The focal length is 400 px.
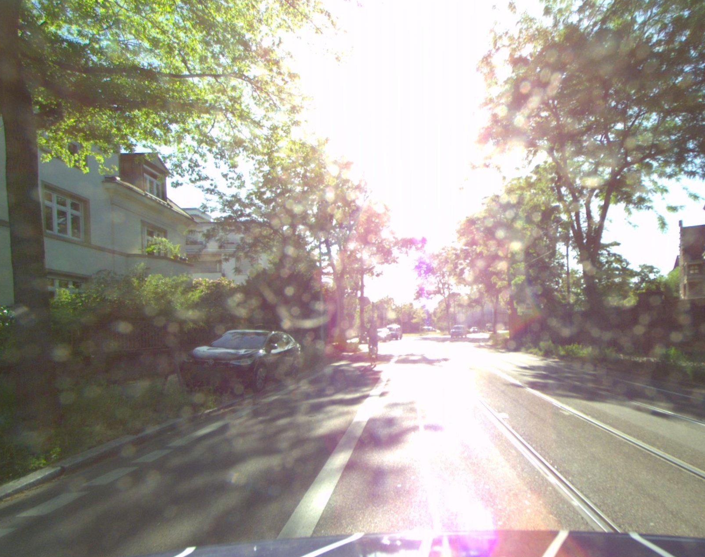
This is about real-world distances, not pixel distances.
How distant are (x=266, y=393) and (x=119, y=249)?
1311 cm

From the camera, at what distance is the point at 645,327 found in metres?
15.2

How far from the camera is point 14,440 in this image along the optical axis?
5.81 metres

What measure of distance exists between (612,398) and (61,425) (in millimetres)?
10118

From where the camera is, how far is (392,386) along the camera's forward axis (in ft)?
36.5

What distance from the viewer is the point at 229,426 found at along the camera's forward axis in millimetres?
7629

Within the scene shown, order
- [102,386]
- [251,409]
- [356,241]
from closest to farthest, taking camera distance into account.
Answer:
[251,409] → [102,386] → [356,241]

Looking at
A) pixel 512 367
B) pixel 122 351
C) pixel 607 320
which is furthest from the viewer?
pixel 607 320

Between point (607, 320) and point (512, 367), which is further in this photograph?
point (607, 320)

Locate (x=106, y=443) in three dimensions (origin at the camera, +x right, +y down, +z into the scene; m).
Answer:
(-3.40, 2.39, 6.19)

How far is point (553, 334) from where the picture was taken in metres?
26.7

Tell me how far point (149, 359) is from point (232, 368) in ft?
16.2

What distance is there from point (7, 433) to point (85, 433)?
3.34ft

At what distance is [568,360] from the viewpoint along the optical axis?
15.2m

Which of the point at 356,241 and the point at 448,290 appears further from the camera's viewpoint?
the point at 448,290

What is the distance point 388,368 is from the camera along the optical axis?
15871mm

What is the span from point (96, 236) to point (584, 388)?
20.0 m

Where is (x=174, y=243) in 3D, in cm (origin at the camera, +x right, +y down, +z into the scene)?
(-950, -175, 2511)

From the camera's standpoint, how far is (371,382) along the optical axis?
475 inches

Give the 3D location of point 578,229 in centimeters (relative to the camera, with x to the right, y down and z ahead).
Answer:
(850, -189, 1389)

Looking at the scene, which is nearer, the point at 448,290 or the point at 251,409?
the point at 251,409

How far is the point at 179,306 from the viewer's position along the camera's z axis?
66.1ft

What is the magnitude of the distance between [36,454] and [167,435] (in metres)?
1.69
